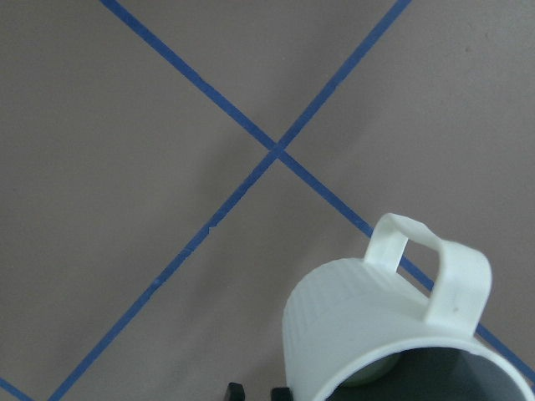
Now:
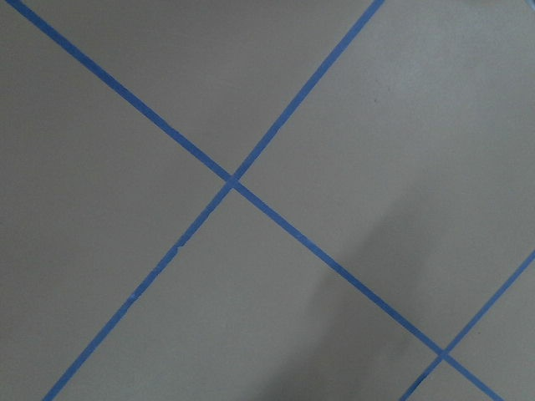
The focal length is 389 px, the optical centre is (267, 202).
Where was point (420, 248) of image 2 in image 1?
[516, 246]
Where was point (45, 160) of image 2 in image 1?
[63, 118]
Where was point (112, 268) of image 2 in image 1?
[134, 247]
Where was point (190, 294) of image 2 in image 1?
[222, 284]
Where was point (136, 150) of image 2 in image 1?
[164, 109]
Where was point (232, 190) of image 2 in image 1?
[277, 160]
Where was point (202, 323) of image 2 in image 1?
[235, 320]
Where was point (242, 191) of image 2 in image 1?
[286, 161]
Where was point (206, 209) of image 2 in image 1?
[244, 183]
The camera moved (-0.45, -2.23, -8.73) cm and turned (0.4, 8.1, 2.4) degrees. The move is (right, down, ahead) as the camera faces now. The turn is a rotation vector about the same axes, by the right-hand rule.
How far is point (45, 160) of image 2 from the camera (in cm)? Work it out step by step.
Match in image 1: (63, 118)
Lens distortion: small
With the camera's turn undone = (63, 118) rotated by (-0.4, -8.1, -2.4) degrees = (-17, 124)
Disparity in x = -17 - 45 = -62 px
Pixels from centre = -17 - 267 = -284 px
Depth = (focal length * move right - pixels from centre * move ahead) / disparity = (389 * (-0.45) - (-284) * (-8.73)) / (-62) = (-175.05 - 2479.32) / (-62) = -2654.37 / (-62) = 42.8 cm
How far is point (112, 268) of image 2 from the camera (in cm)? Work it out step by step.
Match in image 1: (134, 247)
Lens distortion: small
With the camera's turn undone = (134, 247) rotated by (-0.4, -8.1, -2.4) degrees = (71, 260)
Disparity in x = 71 - 112 = -41 px
Pixels from centre = 71 - 267 = -196 px
Depth = (focal length * move right - pixels from centre * move ahead) / disparity = (389 * (-0.45) - (-196) * (-8.73)) / (-41) = (-175.05 - 1711.08) / (-41) = -1886.13 / (-41) = 46.0 cm
